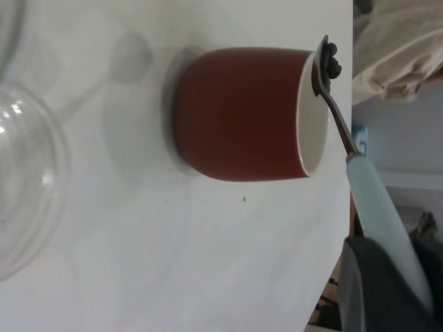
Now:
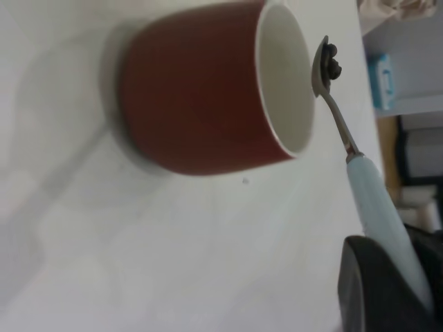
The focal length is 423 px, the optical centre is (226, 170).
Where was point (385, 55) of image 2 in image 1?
[364, 128]
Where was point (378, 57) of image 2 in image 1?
[359, 128]
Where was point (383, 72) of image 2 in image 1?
[361, 143]
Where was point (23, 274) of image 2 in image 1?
[83, 223]
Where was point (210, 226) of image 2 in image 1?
[214, 231]
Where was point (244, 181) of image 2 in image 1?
[244, 199]
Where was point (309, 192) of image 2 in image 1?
[291, 228]
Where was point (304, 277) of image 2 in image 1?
[274, 304]
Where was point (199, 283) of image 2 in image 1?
[197, 277]
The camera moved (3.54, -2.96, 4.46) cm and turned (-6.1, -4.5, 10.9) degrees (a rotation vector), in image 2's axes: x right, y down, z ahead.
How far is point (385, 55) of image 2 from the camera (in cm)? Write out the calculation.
Match in image 1: (364, 128)
Lens distortion: small
Without the rotation = (364, 128) rotated by (6.1, 4.5, -10.9) degrees = (389, 50)
Disparity in y = 50 − 55 = -5 px, too small to triangulate
Estimated depth ≈ 138.1 cm
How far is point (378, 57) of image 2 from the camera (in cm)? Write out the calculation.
Match in image 1: (359, 128)
Lens distortion: small
Without the rotation = (359, 128) rotated by (6.1, 4.5, -10.9) degrees = (384, 51)
Disparity in x = 384 − 378 = 6 px, too small to triangulate
Estimated depth ≈ 138.0 cm
